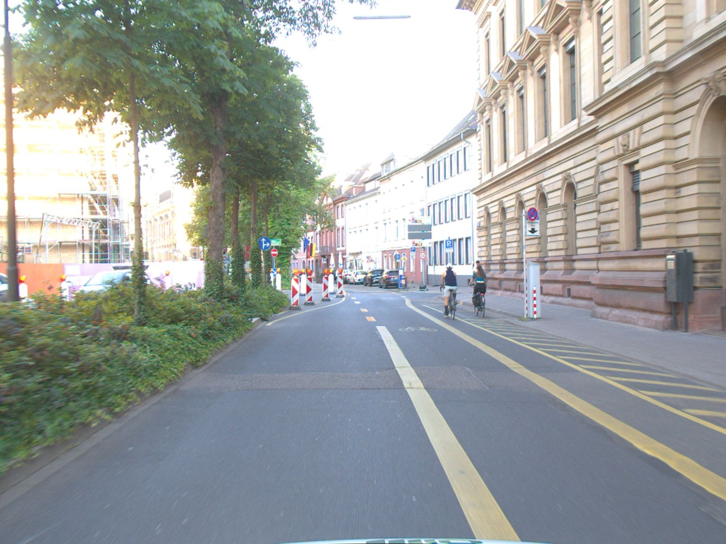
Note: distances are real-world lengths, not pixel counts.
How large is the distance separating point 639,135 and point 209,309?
11119 mm

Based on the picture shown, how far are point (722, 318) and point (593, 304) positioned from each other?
7.98m

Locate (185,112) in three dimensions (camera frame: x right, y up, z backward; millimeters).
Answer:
(-3847, 3322, -16049)

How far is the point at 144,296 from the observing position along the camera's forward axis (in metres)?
11.7

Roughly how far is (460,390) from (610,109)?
13.1 m

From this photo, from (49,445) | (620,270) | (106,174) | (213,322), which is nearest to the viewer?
(49,445)

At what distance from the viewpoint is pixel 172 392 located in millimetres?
9131

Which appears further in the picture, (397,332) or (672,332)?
(397,332)

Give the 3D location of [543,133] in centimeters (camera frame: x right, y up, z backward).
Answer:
(749, 550, -3018)

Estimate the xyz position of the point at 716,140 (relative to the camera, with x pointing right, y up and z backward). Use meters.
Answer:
(7.59, 2.70, -15.49)

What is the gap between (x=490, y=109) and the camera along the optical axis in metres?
38.7

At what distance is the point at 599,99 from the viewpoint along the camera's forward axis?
1969 cm

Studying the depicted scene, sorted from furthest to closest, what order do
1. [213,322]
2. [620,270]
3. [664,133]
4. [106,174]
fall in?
1. [106,174]
2. [620,270]
3. [664,133]
4. [213,322]

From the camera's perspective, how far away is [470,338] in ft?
52.4

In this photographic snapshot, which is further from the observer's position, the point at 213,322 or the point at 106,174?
the point at 106,174

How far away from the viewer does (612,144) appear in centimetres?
1972

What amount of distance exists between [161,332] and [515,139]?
2566 cm

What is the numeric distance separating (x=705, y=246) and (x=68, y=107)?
41.6ft

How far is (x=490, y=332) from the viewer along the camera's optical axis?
17772mm

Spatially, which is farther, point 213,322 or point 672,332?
point 672,332

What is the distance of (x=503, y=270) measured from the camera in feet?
121

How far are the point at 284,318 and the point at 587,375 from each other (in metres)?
13.6

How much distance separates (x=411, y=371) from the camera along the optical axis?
427 inches
